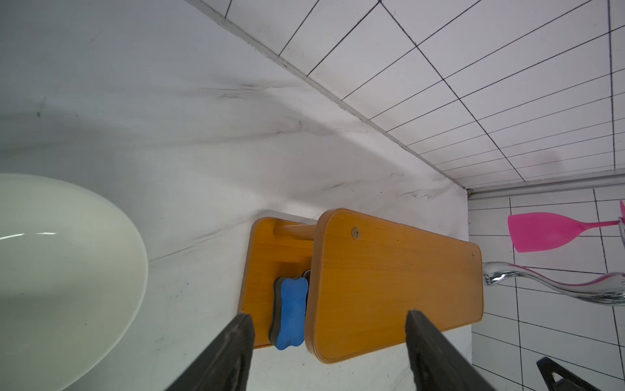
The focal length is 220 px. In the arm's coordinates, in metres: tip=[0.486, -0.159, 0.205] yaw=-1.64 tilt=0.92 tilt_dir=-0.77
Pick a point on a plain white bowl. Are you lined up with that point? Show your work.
Plain white bowl: pixel (72, 249)
Going straight down, the gripper lands at: (213, 274)
Error right in the picture ~ -0.104 m
Error up in the picture ~ 0.027 m
Picture right, in the arm's axes = (cos(yaw), sin(yaw)) = (cos(-1.64), sin(-1.64)) = (-0.069, -0.998)
Picture up, in the arm's axes = (-sin(yaw), cos(yaw)) = (0.998, -0.069)
Move = error right * picture right + error up * picture up = -0.104 * (-0.069, -0.998) + 0.027 * (0.998, -0.069) = (0.034, 0.102) m
Target = tip + move = (0.486, -0.159) + (0.034, 0.102) = (0.520, -0.057) m
Distance to move = sqrt(0.034**2 + 0.102**2) = 0.108 m
Lined up (within 0.02 m)? 0.108 >= 0.02, so no
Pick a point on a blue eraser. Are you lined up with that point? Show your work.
Blue eraser: pixel (289, 289)
Going straight down, the gripper lands at: (213, 274)
Error right in the picture ~ 0.077 m
Error up in the picture ~ -0.020 m
Picture right, in the arm's axes = (cos(yaw), sin(yaw)) = (cos(-1.64), sin(-1.64)) = (-0.069, -0.998)
Picture up, in the arm's axes = (-sin(yaw), cos(yaw)) = (0.998, -0.069)
Move = error right * picture right + error up * picture up = 0.077 * (-0.069, -0.998) + (-0.020) * (0.998, -0.069) = (-0.025, -0.075) m
Target = tip + move = (0.486, -0.159) + (-0.025, -0.075) = (0.461, -0.234) m
Distance to move = sqrt((-0.025)**2 + (-0.075)**2) = 0.079 m
Lined up (within 0.02 m)? 0.079 >= 0.02, so no
